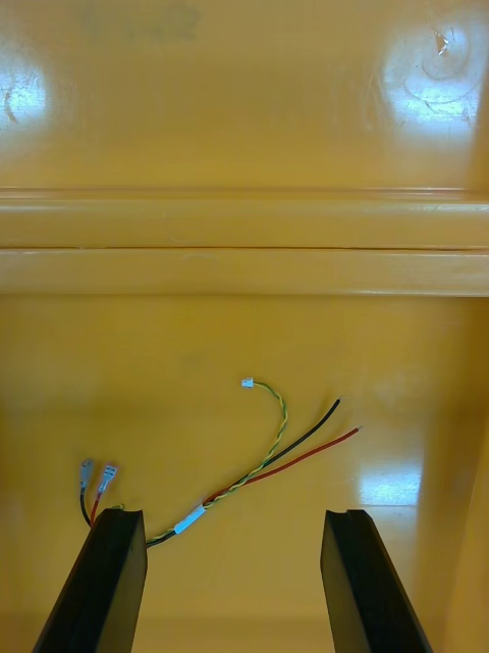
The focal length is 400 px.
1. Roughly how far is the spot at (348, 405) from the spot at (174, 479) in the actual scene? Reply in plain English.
approx 4.2 inches
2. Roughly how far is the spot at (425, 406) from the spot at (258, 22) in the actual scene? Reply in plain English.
approx 7.8 inches
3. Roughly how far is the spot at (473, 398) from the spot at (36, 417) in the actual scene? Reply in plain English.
approx 9.3 inches
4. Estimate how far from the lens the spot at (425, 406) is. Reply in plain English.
Maybe 8.5 inches.
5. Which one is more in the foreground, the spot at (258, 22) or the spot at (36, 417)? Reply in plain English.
The spot at (258, 22) is closer.
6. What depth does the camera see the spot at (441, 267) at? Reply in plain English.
Roughly 5.1 inches.
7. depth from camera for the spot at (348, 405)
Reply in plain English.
It's 8.5 inches away.
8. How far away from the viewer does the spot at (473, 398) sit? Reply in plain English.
Looks like 8.4 inches.
